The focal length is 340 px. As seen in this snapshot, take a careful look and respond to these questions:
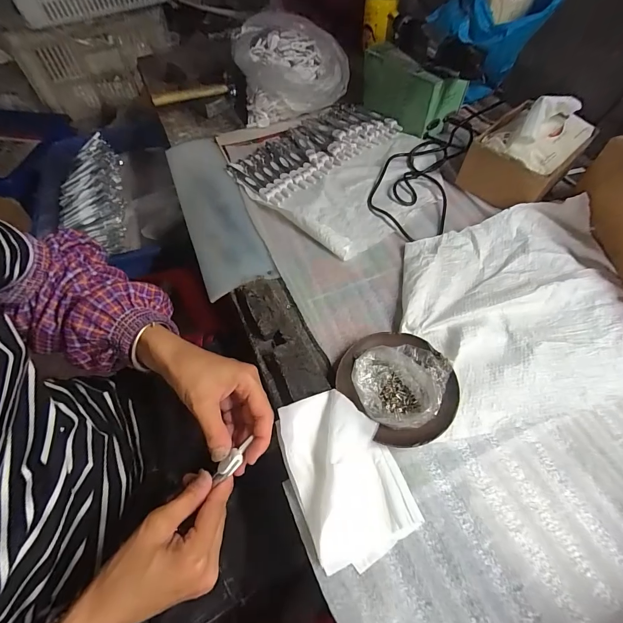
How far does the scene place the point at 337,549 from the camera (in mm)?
277

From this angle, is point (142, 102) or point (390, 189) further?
point (142, 102)

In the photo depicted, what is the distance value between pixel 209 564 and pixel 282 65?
70.2 centimetres

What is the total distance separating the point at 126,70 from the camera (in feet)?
3.535

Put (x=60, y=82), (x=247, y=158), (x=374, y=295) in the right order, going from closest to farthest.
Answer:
(x=374, y=295)
(x=247, y=158)
(x=60, y=82)

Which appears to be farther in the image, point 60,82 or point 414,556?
point 60,82

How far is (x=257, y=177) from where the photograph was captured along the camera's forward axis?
0.545 meters

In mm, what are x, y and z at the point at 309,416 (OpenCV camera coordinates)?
(-2, 100, 326)

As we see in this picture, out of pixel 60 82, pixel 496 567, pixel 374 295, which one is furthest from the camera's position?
pixel 60 82

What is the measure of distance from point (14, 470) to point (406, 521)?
32.8 cm

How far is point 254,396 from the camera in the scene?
31.8 cm

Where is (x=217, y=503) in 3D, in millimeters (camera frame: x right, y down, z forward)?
(-78, 160, 286)

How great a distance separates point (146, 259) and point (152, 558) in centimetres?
47.9

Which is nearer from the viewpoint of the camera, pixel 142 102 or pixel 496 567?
pixel 496 567

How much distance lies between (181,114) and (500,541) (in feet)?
2.564

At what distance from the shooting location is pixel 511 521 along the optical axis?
29.3 centimetres

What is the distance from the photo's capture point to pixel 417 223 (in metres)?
0.481

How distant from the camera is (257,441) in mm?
309

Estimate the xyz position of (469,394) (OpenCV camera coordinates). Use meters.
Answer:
(0.158, 0.083, 0.344)

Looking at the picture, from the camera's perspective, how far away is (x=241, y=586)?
356 millimetres

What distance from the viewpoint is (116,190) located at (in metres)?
0.739

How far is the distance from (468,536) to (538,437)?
0.375ft

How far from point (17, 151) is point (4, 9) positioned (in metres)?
0.345
